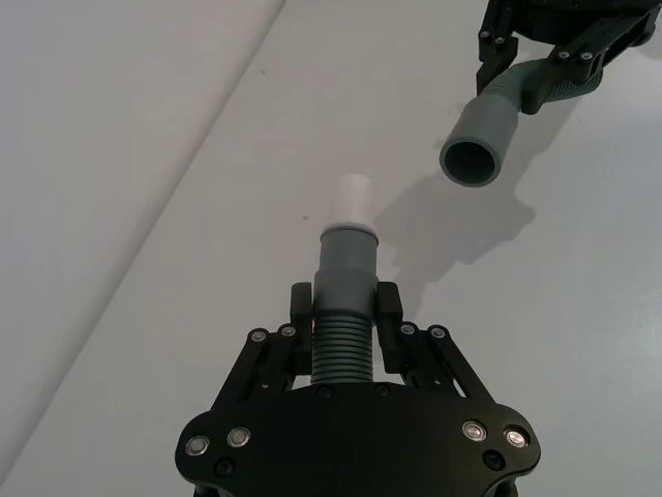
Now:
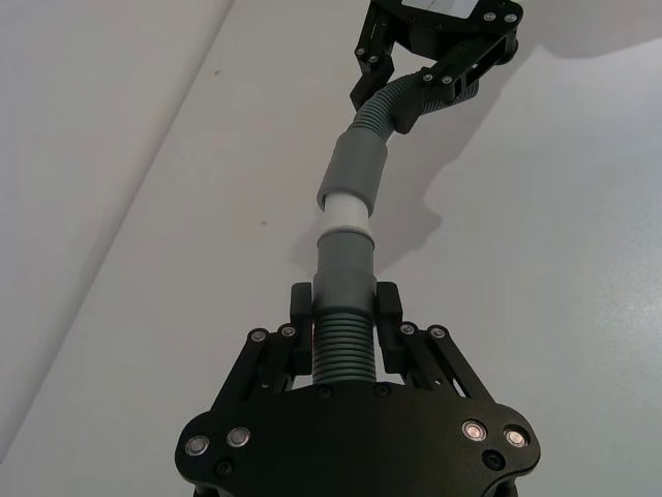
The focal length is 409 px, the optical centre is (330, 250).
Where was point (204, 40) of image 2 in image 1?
[254, 42]
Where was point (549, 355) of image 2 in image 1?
[595, 366]
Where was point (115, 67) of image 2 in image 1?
[172, 61]
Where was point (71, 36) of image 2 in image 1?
[137, 29]
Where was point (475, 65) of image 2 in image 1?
moved
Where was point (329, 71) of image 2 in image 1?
[376, 78]
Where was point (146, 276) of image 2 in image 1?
[190, 261]
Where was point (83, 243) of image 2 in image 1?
[130, 226]
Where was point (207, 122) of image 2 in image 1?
[254, 119]
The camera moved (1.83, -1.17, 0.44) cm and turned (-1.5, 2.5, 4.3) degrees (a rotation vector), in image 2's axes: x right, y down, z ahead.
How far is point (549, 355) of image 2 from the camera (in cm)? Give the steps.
In image 1: (595, 366)
Lens distortion: small
Without the rotation = (595, 366) rotated by (1.5, -2.5, -4.3) degrees = (576, 333)
Shift in x = 576 - 549 = 27 px
Pixels from centre = 576 - 330 = 246 px
Depth = (focal length * move right - pixels from centre * move ahead) / shift = (409 * 1.83 - 246 * 0.44) / 27 = (748.47 - 108.24) / 27 = 640.23 / 27 = 23.7 cm
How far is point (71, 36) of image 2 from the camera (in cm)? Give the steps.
In image 1: (137, 29)
Lens distortion: small
Without the rotation = (137, 29) rotated by (1.5, -2.5, -4.3) degrees = (94, 26)
Shift in x = 94 - 71 = 23 px
Pixels from centre = 94 - 330 = -236 px
Depth = (focal length * move right - pixels from centre * move ahead) / shift = (409 * 1.83 - (-236) * 0.44) / 23 = (748.47 - (-103.84)) / 23 = 852.31 / 23 = 37.1 cm
